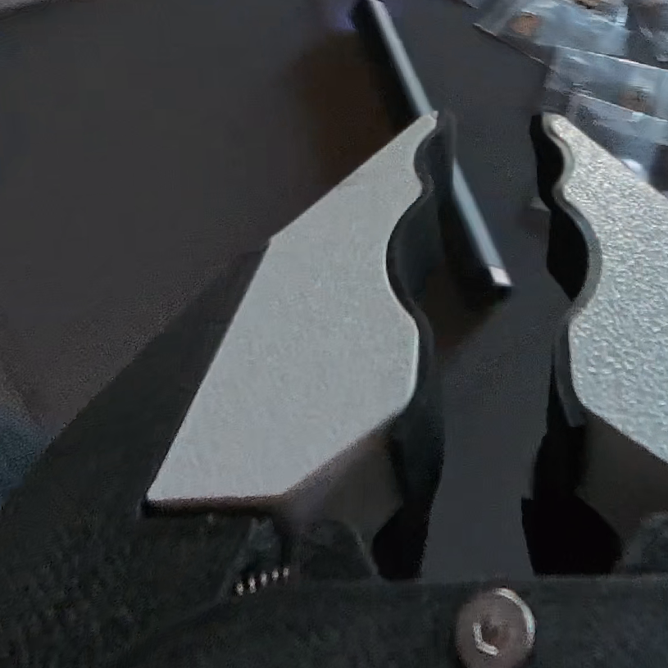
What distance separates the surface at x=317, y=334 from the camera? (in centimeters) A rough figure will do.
From where the picture was taken, the surface at x=317, y=334 is about 9 centimeters away.
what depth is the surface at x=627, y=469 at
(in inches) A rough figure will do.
From the viewpoint of this photo, the surface at x=627, y=469 is 3 inches away.
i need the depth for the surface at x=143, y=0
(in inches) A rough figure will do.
The surface at x=143, y=0 has a depth from the camera of 12 inches.
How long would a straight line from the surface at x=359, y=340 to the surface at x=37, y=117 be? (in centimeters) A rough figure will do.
The actual distance between the surface at x=359, y=340 and the surface at x=37, y=117 is close to 25 centimeters.
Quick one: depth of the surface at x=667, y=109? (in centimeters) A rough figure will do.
The estimated depth of the surface at x=667, y=109 from the camera is 24 centimeters.
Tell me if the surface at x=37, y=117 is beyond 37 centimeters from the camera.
no
